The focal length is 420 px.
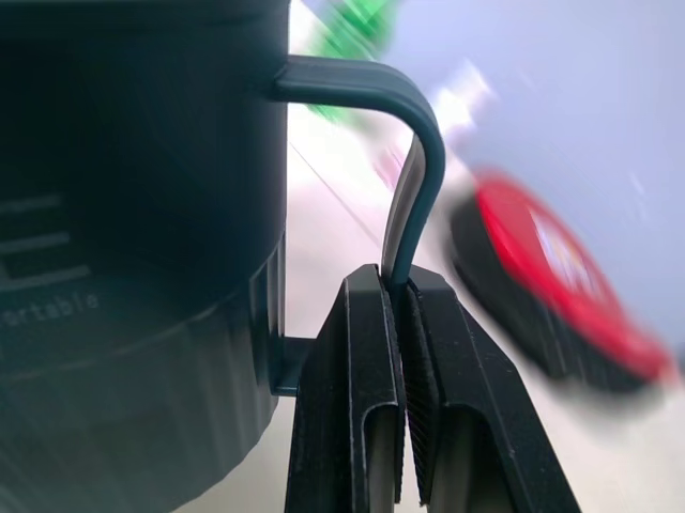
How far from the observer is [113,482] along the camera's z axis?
0.09 metres

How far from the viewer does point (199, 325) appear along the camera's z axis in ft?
0.24

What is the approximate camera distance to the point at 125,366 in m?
0.07

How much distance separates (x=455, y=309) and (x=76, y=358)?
0.06m

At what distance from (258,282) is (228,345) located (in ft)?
0.04

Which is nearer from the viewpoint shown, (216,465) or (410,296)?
(410,296)

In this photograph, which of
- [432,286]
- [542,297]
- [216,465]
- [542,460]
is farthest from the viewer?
[542,297]

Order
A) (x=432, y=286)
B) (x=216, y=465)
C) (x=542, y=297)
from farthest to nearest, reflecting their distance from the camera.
(x=542, y=297), (x=216, y=465), (x=432, y=286)

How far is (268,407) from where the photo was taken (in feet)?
0.35

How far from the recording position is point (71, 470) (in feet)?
0.26

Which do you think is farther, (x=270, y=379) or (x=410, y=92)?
(x=270, y=379)

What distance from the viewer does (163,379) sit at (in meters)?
0.08

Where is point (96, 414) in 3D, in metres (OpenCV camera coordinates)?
(-0.042, 0.027, 0.072)

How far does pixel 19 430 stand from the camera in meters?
0.07

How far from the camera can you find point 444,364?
63 mm

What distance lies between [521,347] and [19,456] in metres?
0.32

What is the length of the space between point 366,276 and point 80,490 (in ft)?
0.23

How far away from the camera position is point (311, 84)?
0.06 m

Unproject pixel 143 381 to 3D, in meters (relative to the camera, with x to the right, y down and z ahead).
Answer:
(-0.034, 0.022, 0.073)

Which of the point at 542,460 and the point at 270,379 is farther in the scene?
the point at 270,379

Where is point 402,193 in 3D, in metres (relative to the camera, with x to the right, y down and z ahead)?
(0.012, -0.011, 0.077)

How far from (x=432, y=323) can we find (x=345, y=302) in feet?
0.05
